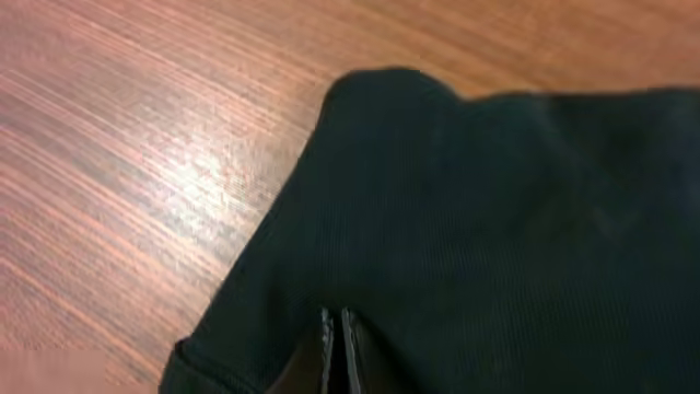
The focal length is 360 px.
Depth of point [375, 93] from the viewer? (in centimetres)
~15.9 centimetres
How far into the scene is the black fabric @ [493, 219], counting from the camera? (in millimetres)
~142 millimetres
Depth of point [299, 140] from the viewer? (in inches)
~6.1 inches
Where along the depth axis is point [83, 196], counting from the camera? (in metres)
~0.151 metres
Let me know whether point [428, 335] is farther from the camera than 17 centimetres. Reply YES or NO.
NO
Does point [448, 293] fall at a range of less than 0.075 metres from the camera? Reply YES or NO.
NO
